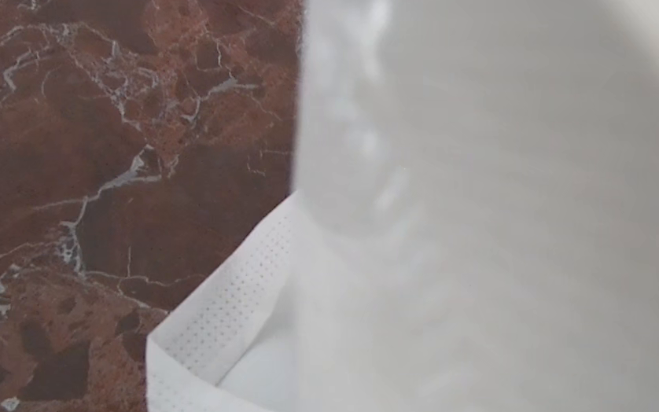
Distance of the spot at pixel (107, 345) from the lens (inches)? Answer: 10.5 inches
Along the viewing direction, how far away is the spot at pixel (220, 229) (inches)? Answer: 12.1 inches
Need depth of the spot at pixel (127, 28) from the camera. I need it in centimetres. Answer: 37.5 centimetres
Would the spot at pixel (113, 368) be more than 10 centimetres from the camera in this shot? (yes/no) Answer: yes
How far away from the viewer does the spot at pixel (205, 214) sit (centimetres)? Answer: 31.2 centimetres
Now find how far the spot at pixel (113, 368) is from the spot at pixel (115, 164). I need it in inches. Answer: 4.3 inches
